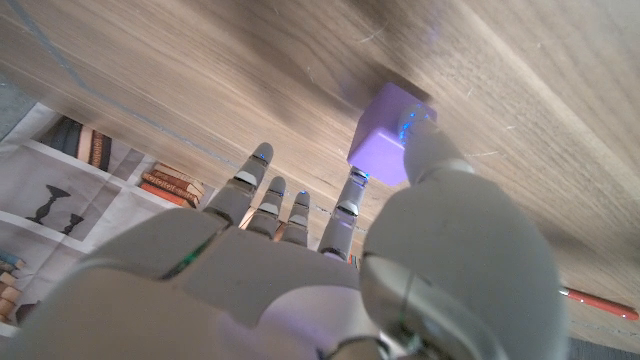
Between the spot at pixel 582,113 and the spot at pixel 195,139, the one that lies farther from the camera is the spot at pixel 195,139.
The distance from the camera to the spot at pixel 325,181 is 12.8 inches.
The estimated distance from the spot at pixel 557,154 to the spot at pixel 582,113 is 1.4 inches.
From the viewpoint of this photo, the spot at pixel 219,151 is 14.5 inches away.
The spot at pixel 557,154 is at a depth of 6.2 inches.
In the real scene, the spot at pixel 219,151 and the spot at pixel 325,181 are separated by 7.3 inches, point to point.
